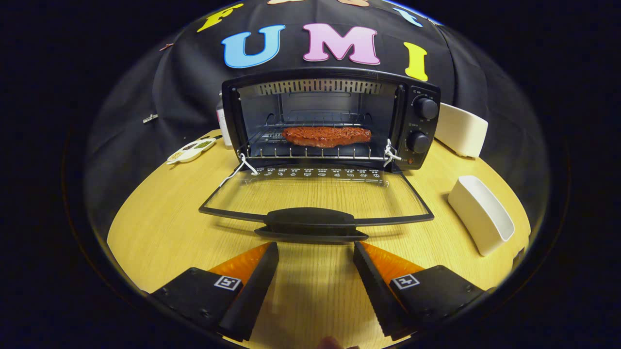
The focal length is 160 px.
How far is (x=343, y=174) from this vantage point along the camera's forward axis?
265 mm

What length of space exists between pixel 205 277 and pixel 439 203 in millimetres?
308

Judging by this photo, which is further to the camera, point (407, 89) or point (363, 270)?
point (407, 89)

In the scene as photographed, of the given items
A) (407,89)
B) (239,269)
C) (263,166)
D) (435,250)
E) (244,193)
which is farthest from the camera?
(263,166)

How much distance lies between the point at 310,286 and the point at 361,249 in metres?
0.066

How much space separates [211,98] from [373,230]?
0.886 m

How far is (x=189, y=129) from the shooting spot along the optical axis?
2.098 ft

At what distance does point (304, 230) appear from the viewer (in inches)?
5.74

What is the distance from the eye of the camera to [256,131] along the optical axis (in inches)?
11.24

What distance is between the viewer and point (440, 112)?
379 millimetres

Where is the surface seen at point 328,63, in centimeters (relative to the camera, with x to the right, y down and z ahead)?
(5.9, -58.8, 50.8)

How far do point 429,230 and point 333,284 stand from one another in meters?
0.147

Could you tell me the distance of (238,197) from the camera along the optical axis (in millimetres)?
225

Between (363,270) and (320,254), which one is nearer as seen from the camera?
(363,270)

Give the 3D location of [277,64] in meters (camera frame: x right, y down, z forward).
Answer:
(-0.163, -0.590, 0.503)

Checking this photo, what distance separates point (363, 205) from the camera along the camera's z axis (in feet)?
0.680

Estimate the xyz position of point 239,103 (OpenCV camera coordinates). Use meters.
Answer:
(-0.120, -0.142, 0.203)

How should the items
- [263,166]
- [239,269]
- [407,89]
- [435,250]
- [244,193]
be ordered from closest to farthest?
[239,269]
[435,250]
[407,89]
[244,193]
[263,166]

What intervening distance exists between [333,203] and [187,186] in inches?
11.50

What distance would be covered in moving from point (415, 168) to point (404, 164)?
0.030m

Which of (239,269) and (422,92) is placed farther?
(422,92)

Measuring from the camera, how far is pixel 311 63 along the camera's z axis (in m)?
0.507

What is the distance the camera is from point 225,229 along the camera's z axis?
0.179 meters
